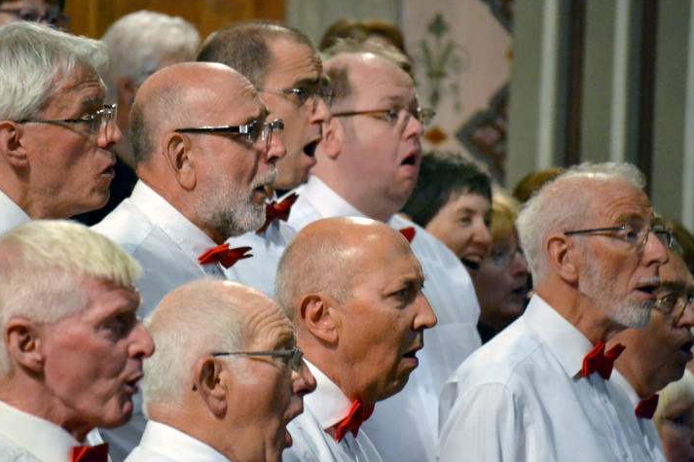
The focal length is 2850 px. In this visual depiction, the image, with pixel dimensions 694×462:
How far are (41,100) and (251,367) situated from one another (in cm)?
104

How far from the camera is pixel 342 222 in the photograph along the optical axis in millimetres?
6207

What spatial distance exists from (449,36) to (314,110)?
5.29m

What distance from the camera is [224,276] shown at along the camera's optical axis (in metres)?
6.41

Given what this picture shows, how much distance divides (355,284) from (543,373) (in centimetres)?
104

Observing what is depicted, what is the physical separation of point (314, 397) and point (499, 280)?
3.63 metres

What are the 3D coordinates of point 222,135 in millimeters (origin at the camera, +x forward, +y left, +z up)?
(6260, 274, 210)

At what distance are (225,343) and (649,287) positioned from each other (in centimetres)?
270

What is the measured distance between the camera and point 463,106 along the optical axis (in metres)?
12.7

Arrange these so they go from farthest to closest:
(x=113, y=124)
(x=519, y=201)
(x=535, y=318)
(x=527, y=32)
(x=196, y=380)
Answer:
1. (x=527, y=32)
2. (x=519, y=201)
3. (x=535, y=318)
4. (x=113, y=124)
5. (x=196, y=380)

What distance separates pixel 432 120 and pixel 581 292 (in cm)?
531

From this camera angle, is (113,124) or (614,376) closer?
(113,124)

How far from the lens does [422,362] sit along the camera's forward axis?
7.81 metres

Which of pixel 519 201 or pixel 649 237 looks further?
pixel 519 201

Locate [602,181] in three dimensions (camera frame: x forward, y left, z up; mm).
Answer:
(7605, -684, 133)

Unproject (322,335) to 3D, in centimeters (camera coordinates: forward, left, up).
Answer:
(601, 5, -22)

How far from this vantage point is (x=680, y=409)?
869 cm

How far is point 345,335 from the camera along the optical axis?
6.02 meters

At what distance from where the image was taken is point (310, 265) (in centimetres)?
608

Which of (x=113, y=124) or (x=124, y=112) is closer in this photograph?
(x=113, y=124)

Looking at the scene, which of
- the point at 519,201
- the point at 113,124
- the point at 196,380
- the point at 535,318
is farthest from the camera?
the point at 519,201

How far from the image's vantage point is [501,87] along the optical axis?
12784mm

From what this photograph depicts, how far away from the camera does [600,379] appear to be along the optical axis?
7.45 metres
